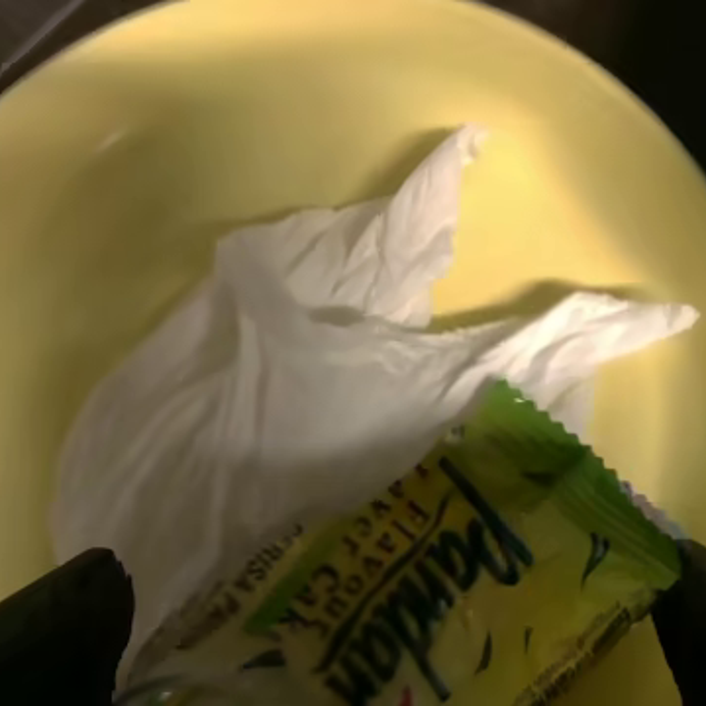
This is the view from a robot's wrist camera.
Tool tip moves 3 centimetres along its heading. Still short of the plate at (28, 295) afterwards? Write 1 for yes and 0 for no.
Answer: 1
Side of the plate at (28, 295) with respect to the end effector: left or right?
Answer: left
